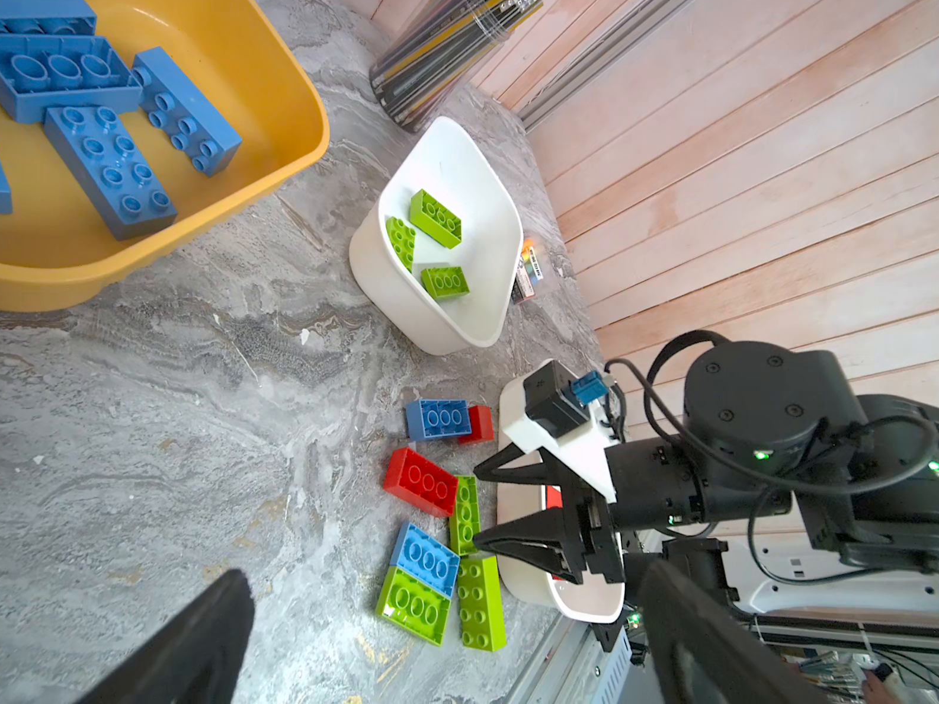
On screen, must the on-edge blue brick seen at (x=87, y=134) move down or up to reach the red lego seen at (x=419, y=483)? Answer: down
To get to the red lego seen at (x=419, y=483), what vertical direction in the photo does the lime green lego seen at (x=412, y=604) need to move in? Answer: up
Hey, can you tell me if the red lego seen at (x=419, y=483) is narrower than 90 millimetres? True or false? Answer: true
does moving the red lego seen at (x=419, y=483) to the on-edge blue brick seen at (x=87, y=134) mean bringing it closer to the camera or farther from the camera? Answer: closer
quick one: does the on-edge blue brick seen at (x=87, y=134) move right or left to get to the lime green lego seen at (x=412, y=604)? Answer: right
